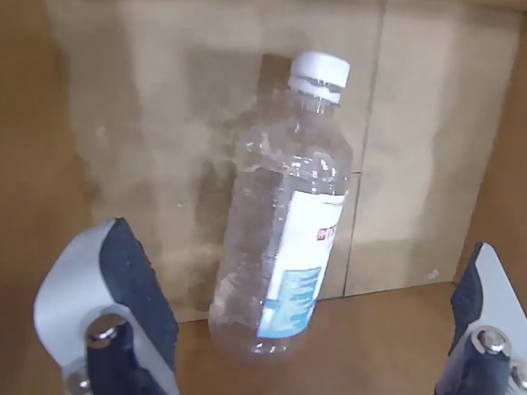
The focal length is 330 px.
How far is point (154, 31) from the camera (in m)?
0.173
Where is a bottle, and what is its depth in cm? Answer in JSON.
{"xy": [290, 166], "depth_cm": 16.2}
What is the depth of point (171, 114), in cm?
19.4
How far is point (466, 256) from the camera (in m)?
0.299
